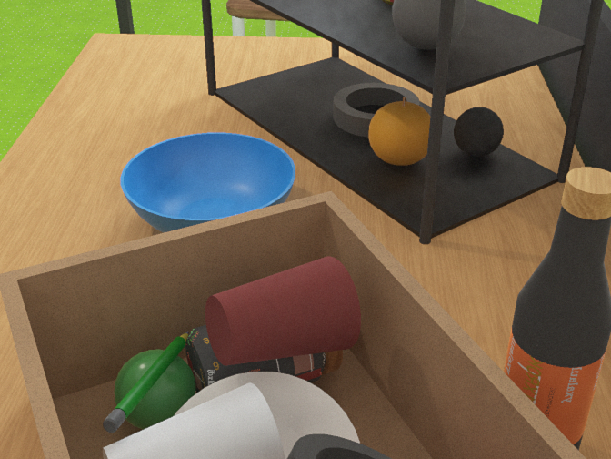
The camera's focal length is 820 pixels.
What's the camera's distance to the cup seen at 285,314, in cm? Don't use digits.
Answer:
Fifty-four centimetres
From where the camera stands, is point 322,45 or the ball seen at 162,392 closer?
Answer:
The ball seen at 162,392
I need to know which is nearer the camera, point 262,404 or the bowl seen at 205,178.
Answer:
Point 262,404
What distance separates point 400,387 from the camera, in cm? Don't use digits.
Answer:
Sixty centimetres
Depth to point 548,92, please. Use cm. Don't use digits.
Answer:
One hundred ten centimetres
